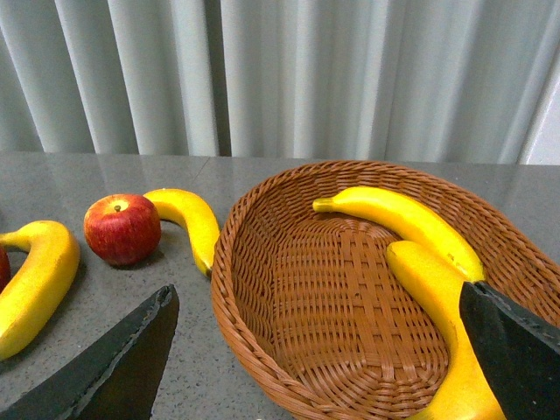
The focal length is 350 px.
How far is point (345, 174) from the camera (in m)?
0.42
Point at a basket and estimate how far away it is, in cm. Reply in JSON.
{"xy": [316, 317], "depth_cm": 28.2}
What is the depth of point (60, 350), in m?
0.27
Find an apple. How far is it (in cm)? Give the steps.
Location: (121, 222)
Opposite edges: (122, 194), (122, 265)
Size in pixels = 265 - 194 = 71 px
True size: about 7.1 cm
Depth = focal length * true size / size in pixels = 350 * 7.1 / 71 = 35.0 cm
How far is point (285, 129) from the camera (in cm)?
63.5
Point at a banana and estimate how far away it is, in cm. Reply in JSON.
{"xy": [30, 299], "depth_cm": 27.2}
